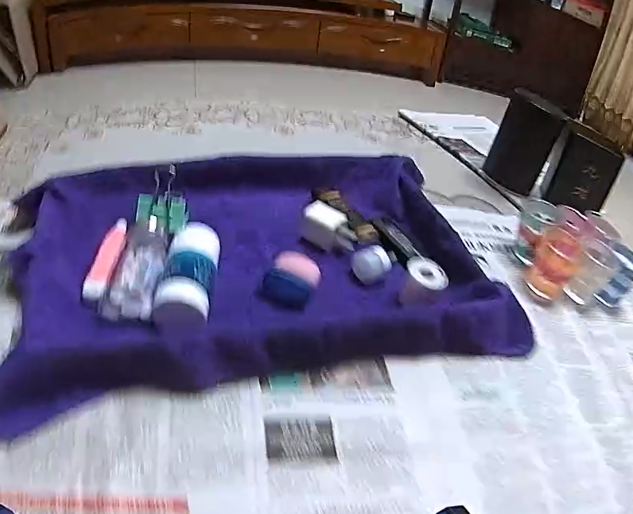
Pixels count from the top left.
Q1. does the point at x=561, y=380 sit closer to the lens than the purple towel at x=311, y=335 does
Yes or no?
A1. No

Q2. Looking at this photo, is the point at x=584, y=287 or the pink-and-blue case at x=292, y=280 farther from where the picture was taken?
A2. Probably the point at x=584, y=287.

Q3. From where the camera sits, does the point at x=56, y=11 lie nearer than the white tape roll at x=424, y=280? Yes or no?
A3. No

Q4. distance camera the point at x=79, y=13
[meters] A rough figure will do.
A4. Looks like 1.74 meters.

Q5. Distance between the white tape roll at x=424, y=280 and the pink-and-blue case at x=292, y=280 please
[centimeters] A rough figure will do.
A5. Around 10 centimeters, point to point.

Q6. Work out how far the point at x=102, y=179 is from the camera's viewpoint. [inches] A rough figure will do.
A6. About 16 inches.

